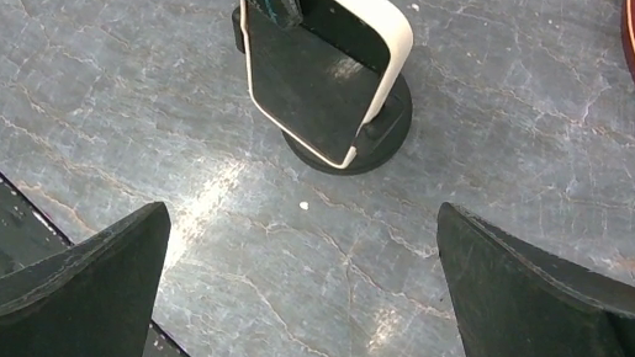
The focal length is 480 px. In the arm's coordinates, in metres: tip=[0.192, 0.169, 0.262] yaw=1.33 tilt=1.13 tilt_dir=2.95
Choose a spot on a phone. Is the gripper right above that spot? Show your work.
Phone: pixel (323, 75)
Going straight down, the gripper lands at: (335, 253)
Error right in the picture: about 0.004 m
Error up in the picture: about 0.068 m
Picture right, in the arm's axes = (cos(yaw), sin(yaw)) = (cos(1.33), sin(1.33)) = (0.238, 0.971)
Picture up, in the arm's axes = (-sin(yaw), cos(yaw)) = (-0.971, 0.238)
Move = error right * picture right + error up * picture up = 0.004 * (0.238, 0.971) + 0.068 * (-0.971, 0.238) = (-0.065, 0.020) m
Goal = tip + move = (0.192, 0.169) + (-0.065, 0.020) = (0.127, 0.189) m
Distance to move = sqrt((-0.065)^2 + 0.020^2) = 0.068 m
Lined up (within 0.02 m)? 0.068 >= 0.02, so no
